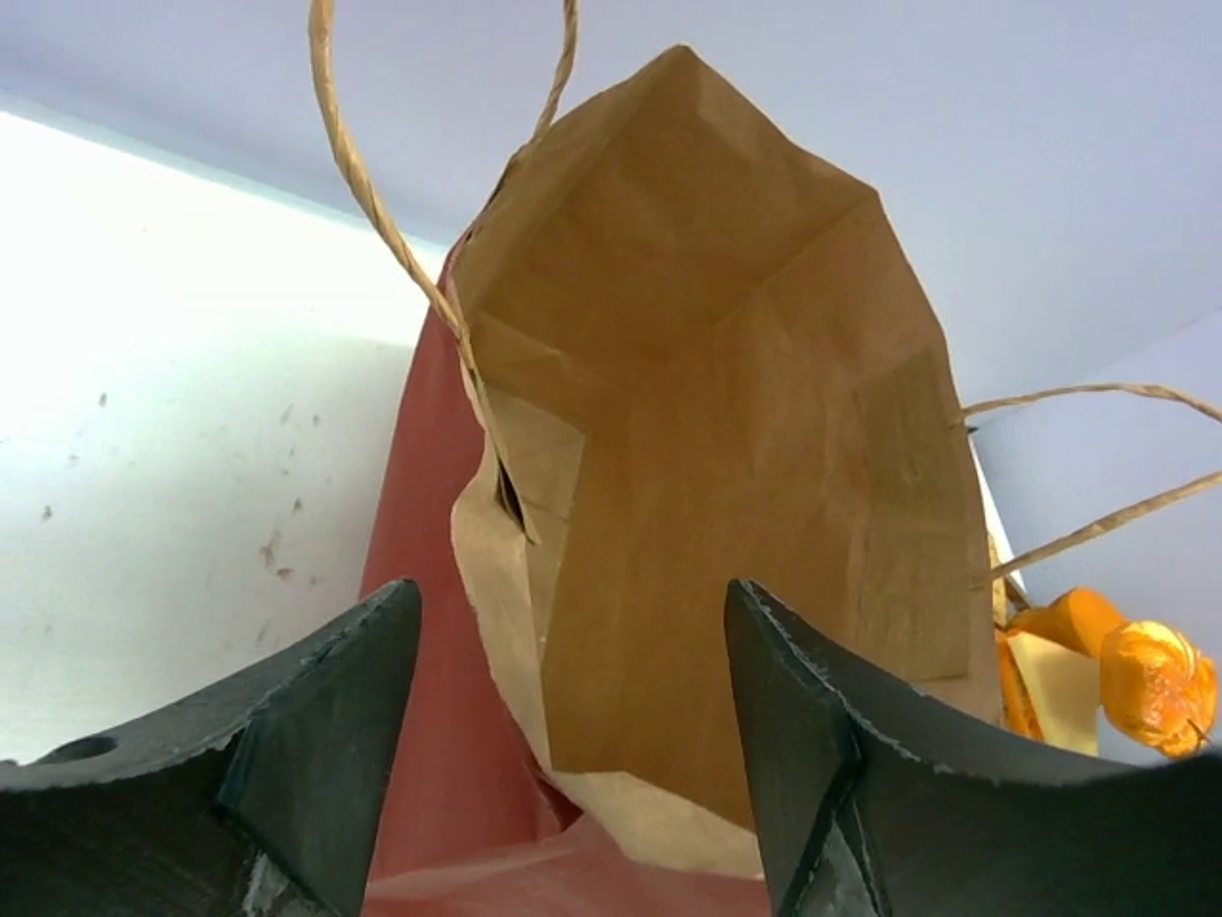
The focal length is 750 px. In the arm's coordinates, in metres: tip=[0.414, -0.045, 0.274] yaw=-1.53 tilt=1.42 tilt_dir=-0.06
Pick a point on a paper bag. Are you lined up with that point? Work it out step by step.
Paper bag: at (711, 386)
Where the gripper would land if it went straight down: (533, 617)
Gap right in the image ≈ 0.158 m
Gap up in the image ≈ 0.202 m
Image right, in the arm's axes = (cos(yaw), sin(yaw)) = (cos(-1.53), sin(-1.53)) = (0.041, -0.999)
Image up, in the arm's axes = (-sin(yaw), cos(yaw)) = (0.999, 0.041)
Move = gap right × image right + gap up × image up = 0.158 × (0.041, -0.999) + 0.202 × (0.999, 0.041) = (0.208, -0.150) m
New position = tip + move = (0.414, -0.045) + (0.208, -0.150) = (0.622, -0.195) m
Length of the move = √(0.208² + (-0.150)²) = 0.256 m
Lined up (within 0.02 m)? 0.256 ≥ 0.02, so no
